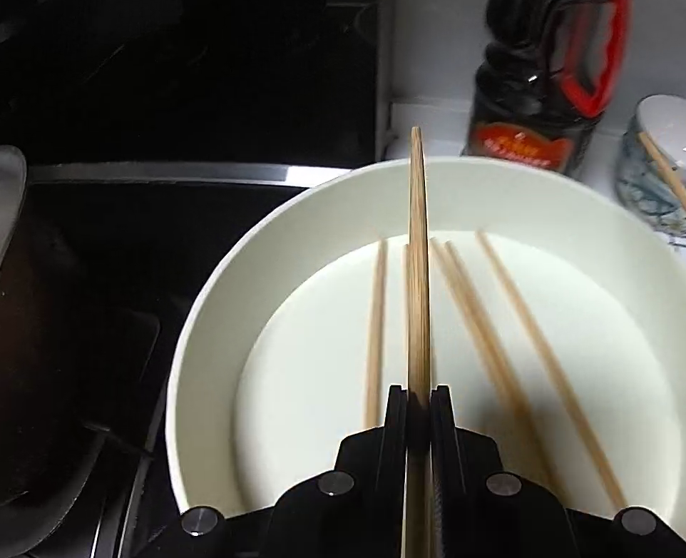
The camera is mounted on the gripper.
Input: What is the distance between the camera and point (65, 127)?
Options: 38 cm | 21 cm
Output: 38 cm
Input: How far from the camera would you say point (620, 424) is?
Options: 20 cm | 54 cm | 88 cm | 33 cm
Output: 20 cm
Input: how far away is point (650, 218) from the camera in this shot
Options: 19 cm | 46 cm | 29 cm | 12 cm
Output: 29 cm
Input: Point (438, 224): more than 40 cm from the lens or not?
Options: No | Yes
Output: No
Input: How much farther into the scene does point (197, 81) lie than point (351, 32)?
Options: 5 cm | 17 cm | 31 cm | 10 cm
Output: 5 cm
